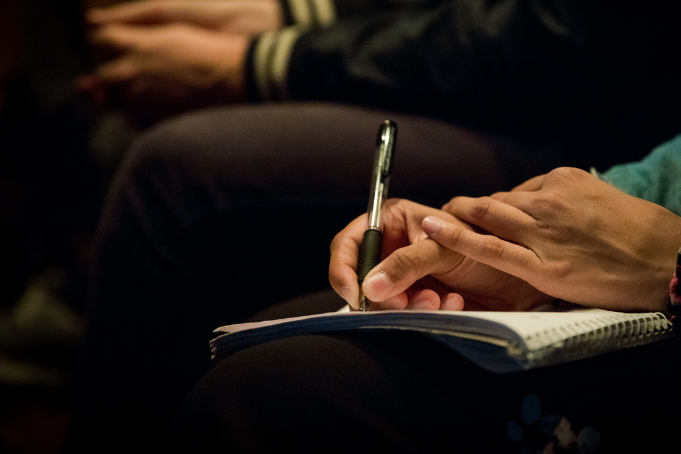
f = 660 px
* **the pen seen at x=375, y=207 width across:** 10 mm
* **the pen seen at x=375, y=207 distance from the spiral notebook seen at x=476, y=334:** 165 mm
* **more remote of the pen seen at x=375, y=207 and the spiral notebook seen at x=476, y=334:** the pen
